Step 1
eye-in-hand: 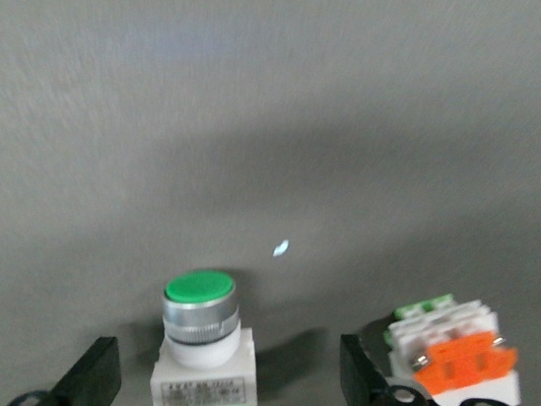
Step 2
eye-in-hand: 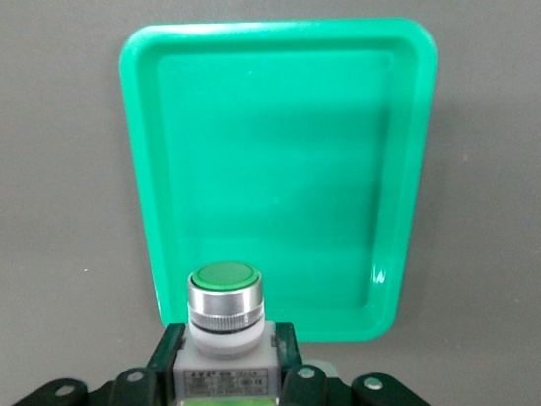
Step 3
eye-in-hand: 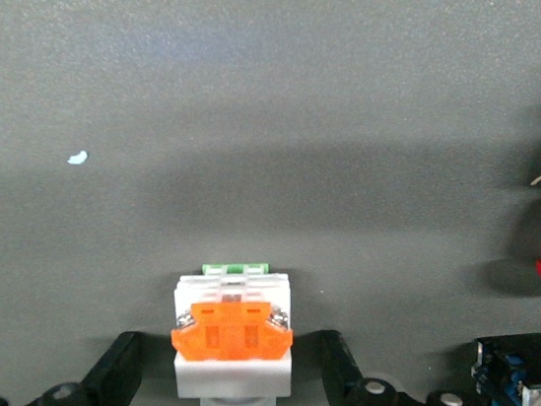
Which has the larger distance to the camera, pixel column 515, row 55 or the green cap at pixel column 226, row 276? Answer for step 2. Pixel column 515, row 55.
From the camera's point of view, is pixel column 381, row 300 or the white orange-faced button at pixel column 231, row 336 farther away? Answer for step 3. Pixel column 381, row 300.
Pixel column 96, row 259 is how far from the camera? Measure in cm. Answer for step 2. 42.5 cm.
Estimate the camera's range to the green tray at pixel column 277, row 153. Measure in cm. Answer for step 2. 37.7 cm.
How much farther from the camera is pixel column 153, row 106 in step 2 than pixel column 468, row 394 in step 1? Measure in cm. 20.9 cm.
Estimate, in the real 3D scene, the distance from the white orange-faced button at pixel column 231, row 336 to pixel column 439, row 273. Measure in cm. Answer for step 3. 7.9 cm.
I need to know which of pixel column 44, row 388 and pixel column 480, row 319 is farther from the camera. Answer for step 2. Pixel column 480, row 319.
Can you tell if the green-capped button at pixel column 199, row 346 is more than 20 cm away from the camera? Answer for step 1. No.
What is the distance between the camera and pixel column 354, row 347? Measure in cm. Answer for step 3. 14.8 cm.
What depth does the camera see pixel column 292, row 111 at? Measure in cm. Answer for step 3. 12.4 cm.
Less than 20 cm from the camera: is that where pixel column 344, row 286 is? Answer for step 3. Yes.
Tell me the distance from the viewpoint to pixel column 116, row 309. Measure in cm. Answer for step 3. 14.0 cm.
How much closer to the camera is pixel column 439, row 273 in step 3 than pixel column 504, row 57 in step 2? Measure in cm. 20.6 cm.
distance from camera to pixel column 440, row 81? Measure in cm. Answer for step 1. 14.1 cm.
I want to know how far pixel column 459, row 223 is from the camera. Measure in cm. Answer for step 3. 13.6 cm.
